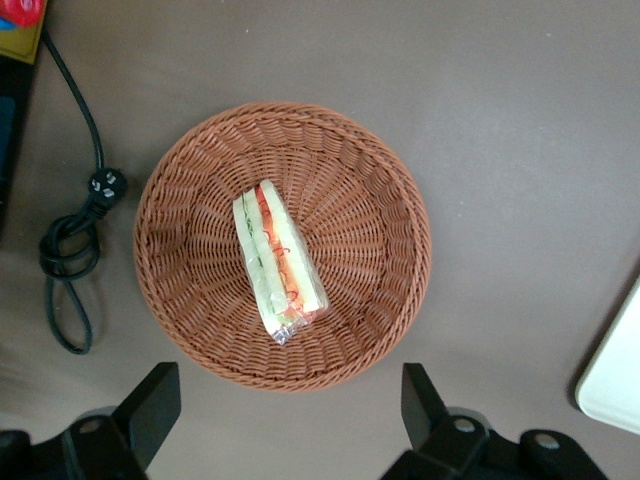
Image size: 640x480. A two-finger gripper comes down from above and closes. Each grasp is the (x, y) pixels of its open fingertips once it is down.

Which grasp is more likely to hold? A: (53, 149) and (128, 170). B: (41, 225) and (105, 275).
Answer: B

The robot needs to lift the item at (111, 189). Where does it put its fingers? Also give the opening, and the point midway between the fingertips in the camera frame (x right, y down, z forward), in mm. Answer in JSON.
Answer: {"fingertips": [[37, 245], [106, 268]], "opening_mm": 80, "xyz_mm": [-284, 13, 436]}

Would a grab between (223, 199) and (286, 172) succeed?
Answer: No

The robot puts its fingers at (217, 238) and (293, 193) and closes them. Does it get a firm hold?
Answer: No

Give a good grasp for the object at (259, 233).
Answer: [[247, 304], [315, 253]]

